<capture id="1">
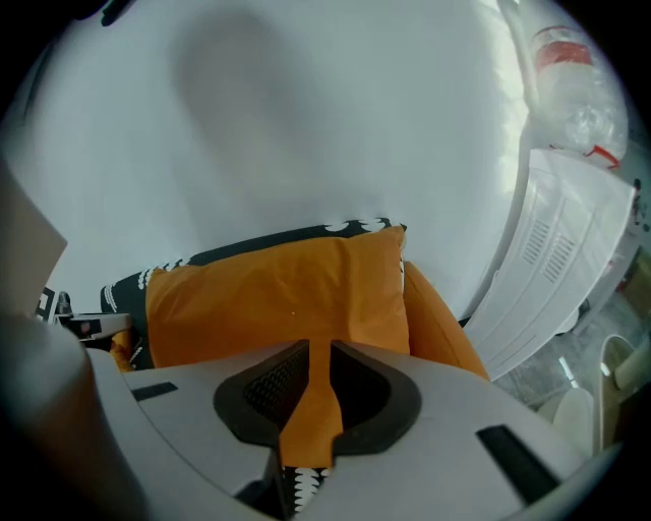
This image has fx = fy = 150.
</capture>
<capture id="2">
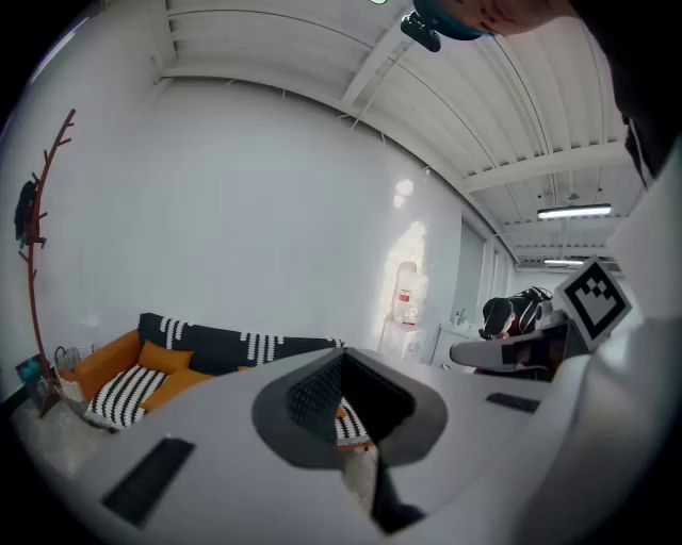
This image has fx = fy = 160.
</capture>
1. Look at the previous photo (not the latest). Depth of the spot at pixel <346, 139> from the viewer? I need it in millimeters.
211 millimeters
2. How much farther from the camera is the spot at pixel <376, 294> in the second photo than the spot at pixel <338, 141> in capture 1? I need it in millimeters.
1146 millimeters
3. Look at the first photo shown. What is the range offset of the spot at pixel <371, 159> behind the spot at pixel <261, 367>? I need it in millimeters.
161 millimeters
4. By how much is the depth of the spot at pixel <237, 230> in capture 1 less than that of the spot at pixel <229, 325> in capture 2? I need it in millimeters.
593 millimeters
